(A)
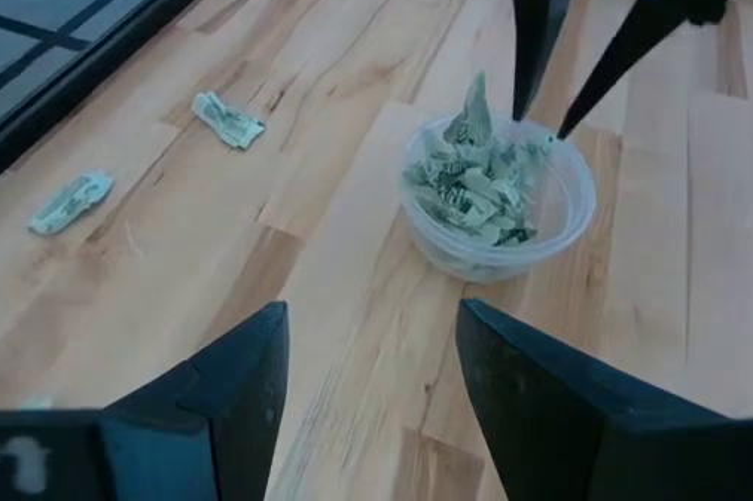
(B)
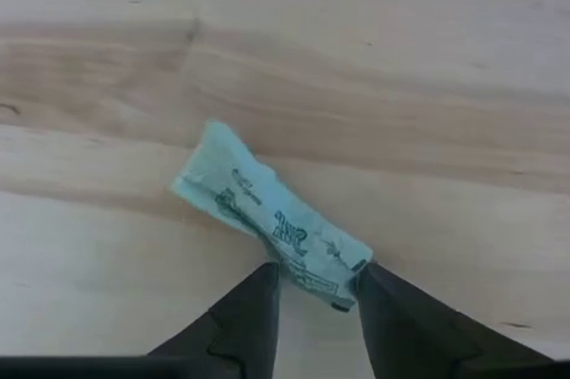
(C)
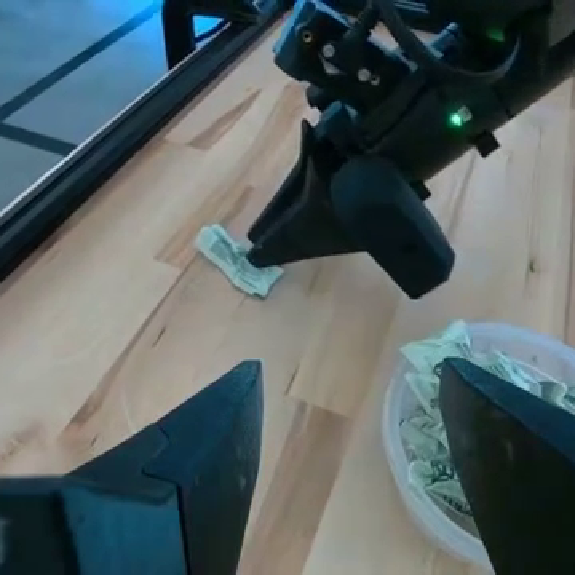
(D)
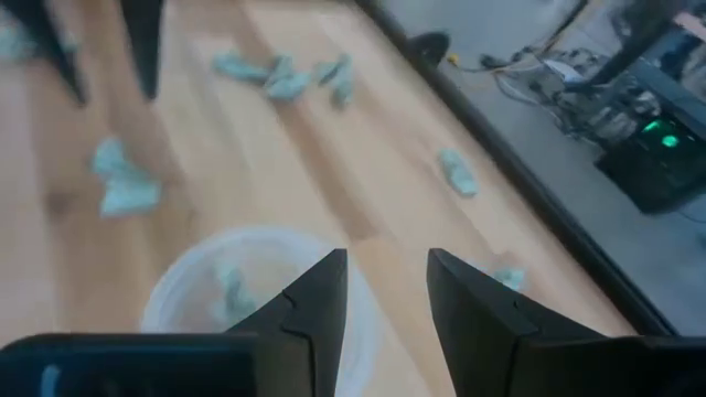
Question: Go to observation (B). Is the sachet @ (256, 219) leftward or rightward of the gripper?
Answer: Easy: left.

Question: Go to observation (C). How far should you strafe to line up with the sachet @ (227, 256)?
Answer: Looks like 6.2 cm to the left.

